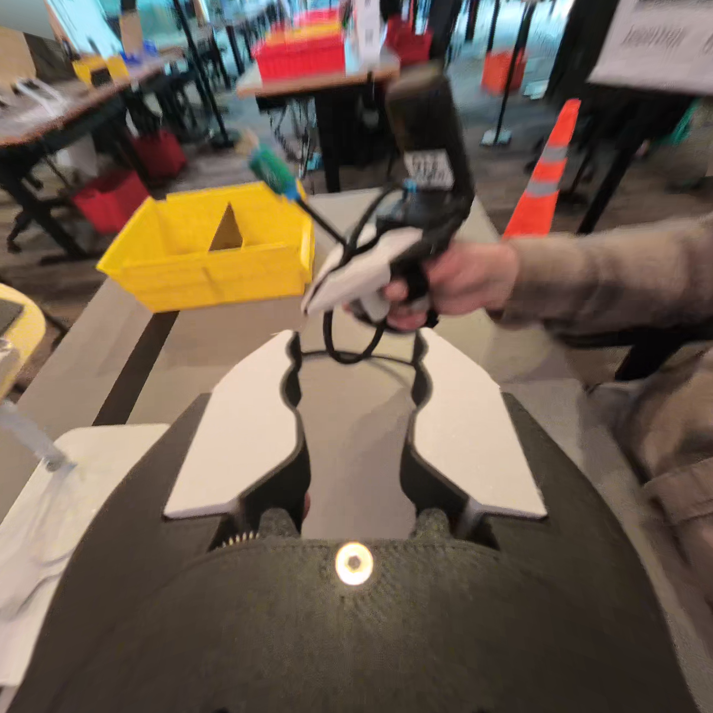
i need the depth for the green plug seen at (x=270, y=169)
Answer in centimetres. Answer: Roughly 17.7 centimetres.
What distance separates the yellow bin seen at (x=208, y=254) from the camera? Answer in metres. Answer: Roughly 0.419 metres.
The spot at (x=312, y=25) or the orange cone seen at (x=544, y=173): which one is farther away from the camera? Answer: The spot at (x=312, y=25).
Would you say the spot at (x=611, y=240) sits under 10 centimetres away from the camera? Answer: No.
